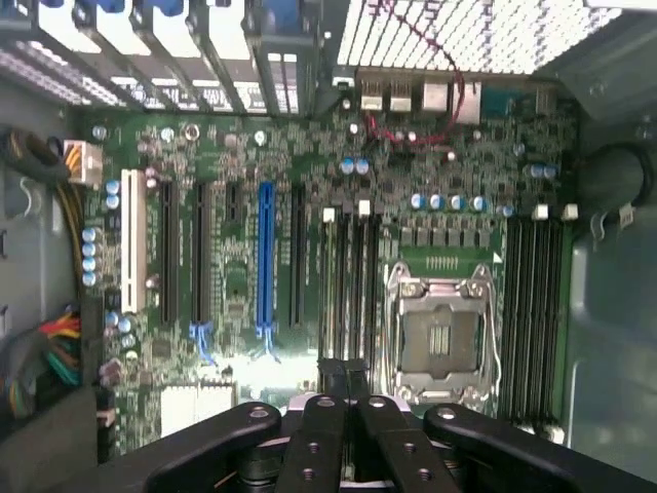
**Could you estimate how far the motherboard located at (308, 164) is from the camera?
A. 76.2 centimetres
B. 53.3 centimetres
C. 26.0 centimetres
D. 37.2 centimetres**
C

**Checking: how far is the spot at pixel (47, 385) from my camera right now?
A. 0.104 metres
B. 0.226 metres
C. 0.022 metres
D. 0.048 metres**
B

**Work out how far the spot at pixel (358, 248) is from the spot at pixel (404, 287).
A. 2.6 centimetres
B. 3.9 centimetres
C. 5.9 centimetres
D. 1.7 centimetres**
B

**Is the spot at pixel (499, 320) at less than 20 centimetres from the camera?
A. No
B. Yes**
A

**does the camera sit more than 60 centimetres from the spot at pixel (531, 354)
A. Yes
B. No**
B

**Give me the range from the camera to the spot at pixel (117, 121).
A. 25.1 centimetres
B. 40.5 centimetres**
A

